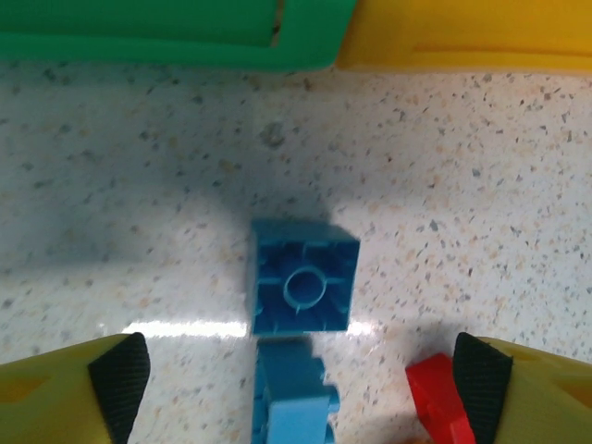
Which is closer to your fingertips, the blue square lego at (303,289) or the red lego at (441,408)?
The blue square lego — that one's closer.
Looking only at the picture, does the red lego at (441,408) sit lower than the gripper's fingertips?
Yes.
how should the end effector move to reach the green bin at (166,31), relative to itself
2.9 cm left, 7.4 cm up and 1.8 cm forward in the gripper frame.
